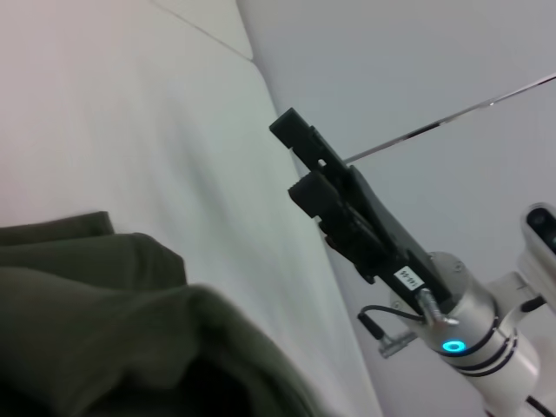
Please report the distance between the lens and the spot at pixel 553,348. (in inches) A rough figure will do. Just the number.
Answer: 25
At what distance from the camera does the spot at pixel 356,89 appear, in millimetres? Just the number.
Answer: 691
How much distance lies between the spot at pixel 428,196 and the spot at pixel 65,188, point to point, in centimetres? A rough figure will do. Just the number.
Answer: 49
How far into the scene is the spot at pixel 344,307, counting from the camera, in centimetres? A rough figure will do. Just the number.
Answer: 70
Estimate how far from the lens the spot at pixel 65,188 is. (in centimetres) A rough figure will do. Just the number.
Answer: 30
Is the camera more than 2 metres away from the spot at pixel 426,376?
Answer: No.
